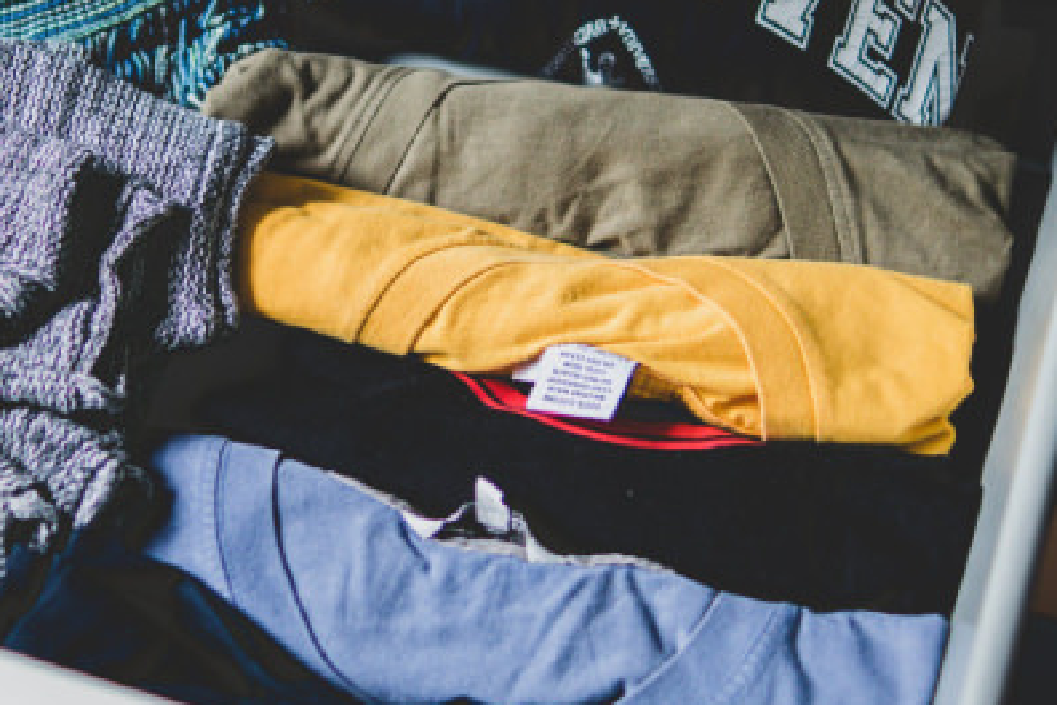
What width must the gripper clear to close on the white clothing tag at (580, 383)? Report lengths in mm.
That'd be about 31 mm.

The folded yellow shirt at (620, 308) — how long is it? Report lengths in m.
It's 0.314 m long.

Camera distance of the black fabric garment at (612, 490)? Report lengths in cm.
I'd estimate 72.7 cm.

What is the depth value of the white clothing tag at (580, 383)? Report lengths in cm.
About 74.4 cm from the camera.

